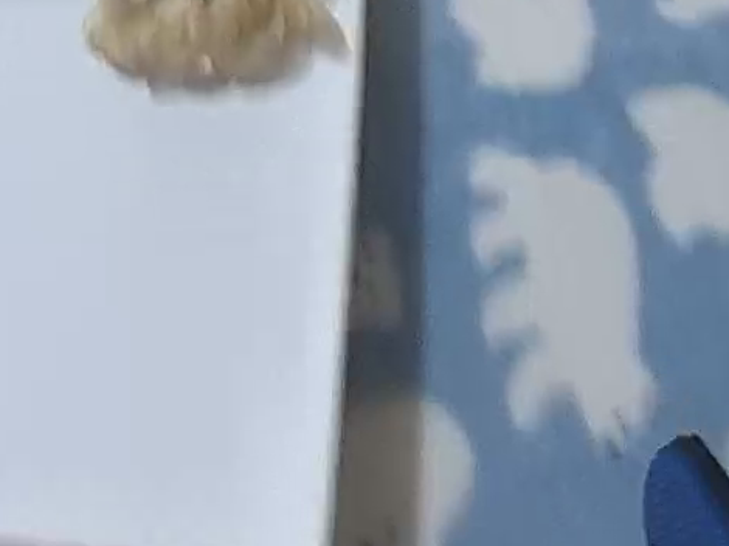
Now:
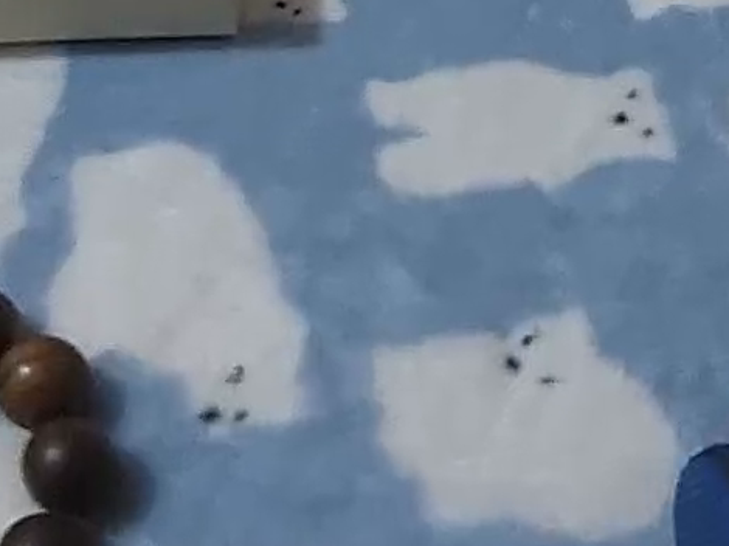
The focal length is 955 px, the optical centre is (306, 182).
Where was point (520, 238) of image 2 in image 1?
out of view
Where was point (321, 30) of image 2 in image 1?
out of view
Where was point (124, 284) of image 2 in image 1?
out of view
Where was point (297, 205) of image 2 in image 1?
out of view
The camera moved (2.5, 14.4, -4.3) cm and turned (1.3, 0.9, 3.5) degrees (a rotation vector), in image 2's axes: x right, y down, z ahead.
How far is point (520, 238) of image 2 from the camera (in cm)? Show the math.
In image 1: out of view, so can't triangulate
Estimated depth ≈ 20.8 cm
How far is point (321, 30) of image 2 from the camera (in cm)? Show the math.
In image 1: out of view, so can't triangulate
Estimated depth ≈ 25.4 cm
